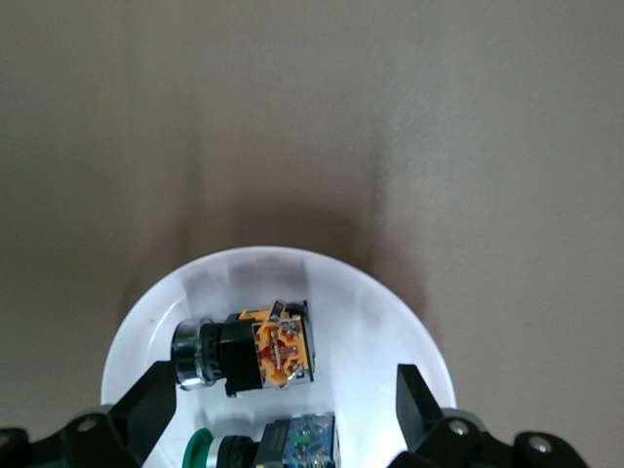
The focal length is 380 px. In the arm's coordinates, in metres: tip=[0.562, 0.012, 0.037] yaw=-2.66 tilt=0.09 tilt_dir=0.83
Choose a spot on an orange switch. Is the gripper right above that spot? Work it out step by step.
Orange switch: at (249, 348)
Spot straight below the gripper: (293, 360)
Offset right in the image: about -0.020 m
Offset up in the image: about 0.006 m
Image right, in the arm's axes = (cos(yaw), sin(yaw)) = (cos(-2.66), sin(-2.66)) = (-0.886, -0.463)
Image up, in the arm's axes = (-sin(yaw), cos(yaw)) = (0.463, -0.886)
Move = offset right * image right + offset up * image up = -0.020 * (-0.886, -0.463) + 0.006 * (0.463, -0.886) = (0.020, 0.004) m
New position = tip + move = (0.562, 0.012) + (0.020, 0.004) = (0.582, 0.016) m
Distance to move = sqrt(0.020^2 + 0.004^2) = 0.02040 m
Lined up (within 0.02 m)? 0.02040 >= 0.02, so no
